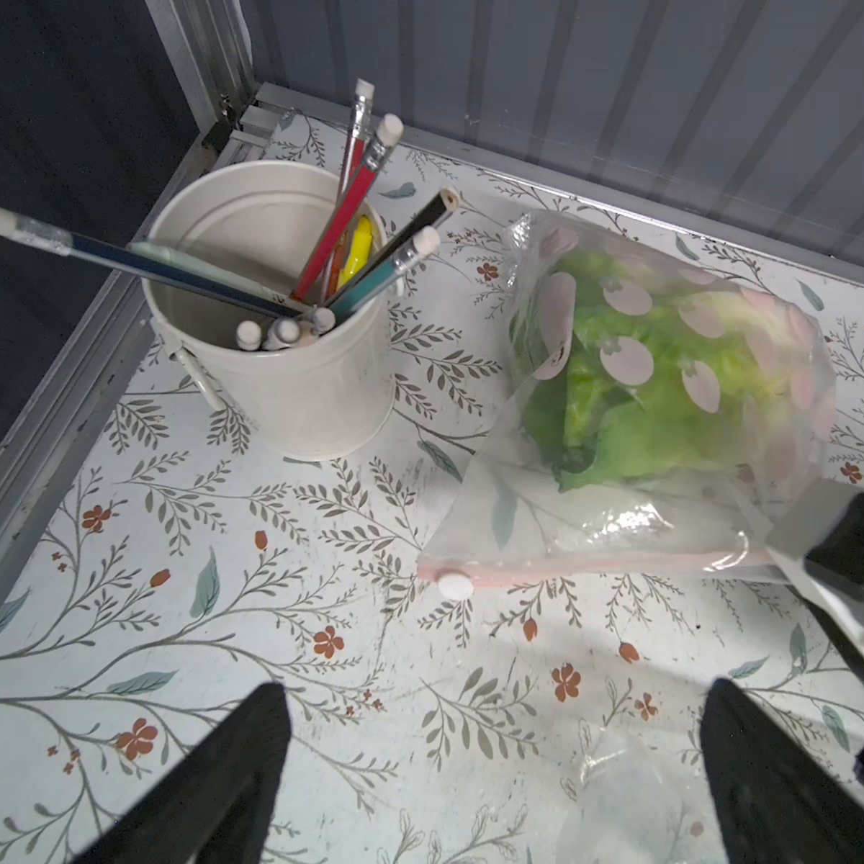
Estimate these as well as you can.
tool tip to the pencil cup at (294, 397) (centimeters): 16.2
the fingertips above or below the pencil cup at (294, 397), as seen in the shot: below
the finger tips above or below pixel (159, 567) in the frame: below
